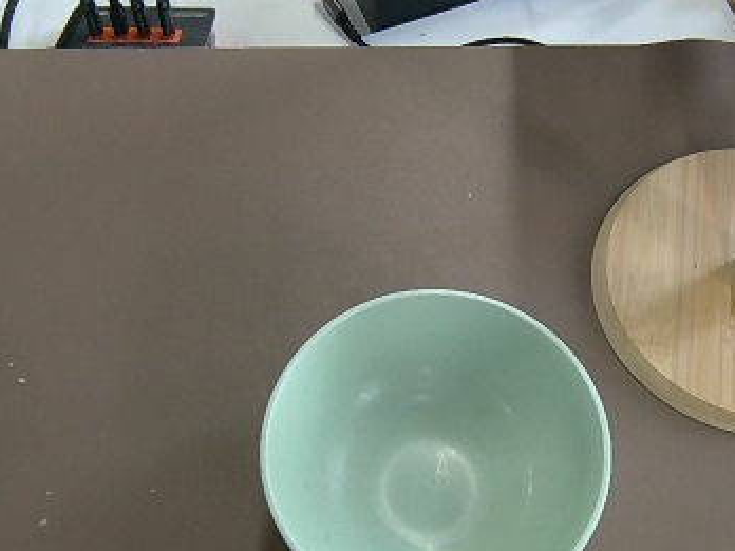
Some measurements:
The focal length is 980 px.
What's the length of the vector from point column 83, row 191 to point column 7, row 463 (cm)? I get 14.1 cm.
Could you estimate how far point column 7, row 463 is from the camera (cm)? Looks like 43.1 cm.
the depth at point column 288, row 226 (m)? 0.484 m or so.
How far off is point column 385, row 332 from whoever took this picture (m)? It's 0.403 m away.
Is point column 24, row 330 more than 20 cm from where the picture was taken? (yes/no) Yes.
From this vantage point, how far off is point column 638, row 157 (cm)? Around 49.8 cm.
